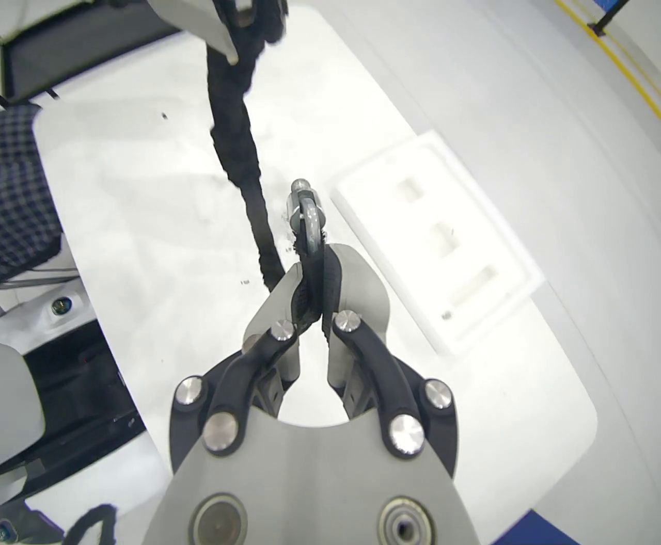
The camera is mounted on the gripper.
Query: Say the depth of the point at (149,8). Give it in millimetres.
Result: 718mm
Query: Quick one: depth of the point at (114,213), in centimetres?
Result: 37.7cm
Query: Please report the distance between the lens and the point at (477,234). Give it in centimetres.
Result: 38.5cm
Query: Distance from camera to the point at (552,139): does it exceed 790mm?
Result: yes
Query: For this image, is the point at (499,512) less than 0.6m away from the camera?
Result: yes
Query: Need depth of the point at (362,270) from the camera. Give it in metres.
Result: 0.105m
